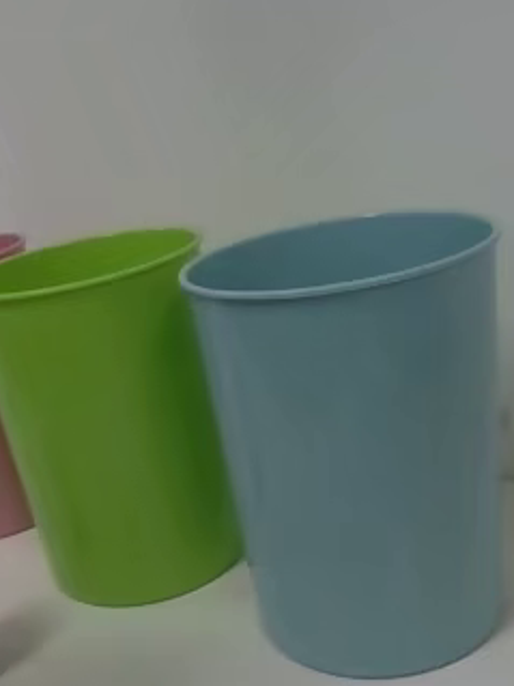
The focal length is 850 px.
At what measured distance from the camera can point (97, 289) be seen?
489mm

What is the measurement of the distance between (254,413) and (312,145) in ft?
0.935

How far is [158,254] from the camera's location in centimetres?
61.3

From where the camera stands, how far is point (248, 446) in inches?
17.10

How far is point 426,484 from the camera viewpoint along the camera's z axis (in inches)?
16.43

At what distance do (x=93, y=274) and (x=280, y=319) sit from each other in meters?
0.280

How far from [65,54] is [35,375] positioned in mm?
339

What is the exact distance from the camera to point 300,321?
0.388 m

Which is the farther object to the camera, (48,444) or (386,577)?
(48,444)

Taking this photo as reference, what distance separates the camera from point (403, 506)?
0.417m

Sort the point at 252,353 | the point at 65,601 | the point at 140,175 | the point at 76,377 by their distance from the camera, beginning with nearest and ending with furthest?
the point at 252,353 → the point at 76,377 → the point at 65,601 → the point at 140,175

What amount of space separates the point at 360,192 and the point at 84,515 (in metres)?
0.301

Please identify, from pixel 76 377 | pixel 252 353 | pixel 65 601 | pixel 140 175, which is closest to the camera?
pixel 252 353

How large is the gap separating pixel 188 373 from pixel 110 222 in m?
0.278

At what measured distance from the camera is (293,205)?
2.179 feet

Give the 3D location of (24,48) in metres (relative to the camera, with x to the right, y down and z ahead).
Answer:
(-0.199, -0.249, 0.748)

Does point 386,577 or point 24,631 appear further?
point 24,631

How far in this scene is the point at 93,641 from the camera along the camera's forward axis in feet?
1.705

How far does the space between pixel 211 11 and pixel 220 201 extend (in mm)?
136

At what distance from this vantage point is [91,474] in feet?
1.724

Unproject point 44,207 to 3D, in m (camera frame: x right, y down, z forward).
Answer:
(-0.199, -0.125, 0.802)

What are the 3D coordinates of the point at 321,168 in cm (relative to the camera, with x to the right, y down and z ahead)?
(4.6, -12.5, 64.3)
